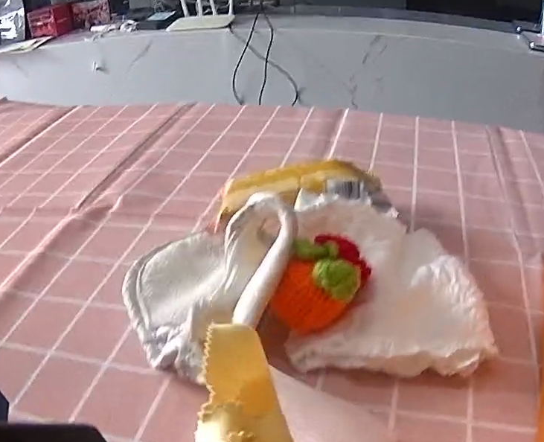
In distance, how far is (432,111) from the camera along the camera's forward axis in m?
1.522

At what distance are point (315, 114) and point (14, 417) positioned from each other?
0.440 meters

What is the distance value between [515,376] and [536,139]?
1.163 feet

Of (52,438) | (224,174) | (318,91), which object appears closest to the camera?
(52,438)

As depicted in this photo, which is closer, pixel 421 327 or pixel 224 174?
pixel 421 327

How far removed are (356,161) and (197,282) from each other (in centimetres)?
21.4

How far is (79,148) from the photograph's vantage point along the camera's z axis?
0.563 m

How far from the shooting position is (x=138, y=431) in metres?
0.241

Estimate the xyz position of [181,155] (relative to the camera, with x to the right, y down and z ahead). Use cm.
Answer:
(-8.2, -6.2, 51.3)

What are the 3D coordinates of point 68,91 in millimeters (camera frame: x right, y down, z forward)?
(-681, -469, 1795)

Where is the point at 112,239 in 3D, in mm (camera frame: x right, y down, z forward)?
(-115, 11, 393)

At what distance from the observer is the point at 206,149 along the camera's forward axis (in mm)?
523

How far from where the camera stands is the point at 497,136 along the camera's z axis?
0.534 metres

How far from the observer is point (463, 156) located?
1.614 feet

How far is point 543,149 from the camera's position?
51.0 centimetres

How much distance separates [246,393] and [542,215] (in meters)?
0.350

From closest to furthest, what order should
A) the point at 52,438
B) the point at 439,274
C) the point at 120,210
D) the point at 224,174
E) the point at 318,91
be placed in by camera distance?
the point at 52,438
the point at 439,274
the point at 120,210
the point at 224,174
the point at 318,91

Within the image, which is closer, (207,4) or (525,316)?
(525,316)

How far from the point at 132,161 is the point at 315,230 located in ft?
0.871

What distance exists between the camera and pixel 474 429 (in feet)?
0.765

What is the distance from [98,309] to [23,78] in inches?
69.68

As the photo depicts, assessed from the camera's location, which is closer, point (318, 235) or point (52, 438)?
point (52, 438)

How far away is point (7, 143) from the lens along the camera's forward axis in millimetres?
607
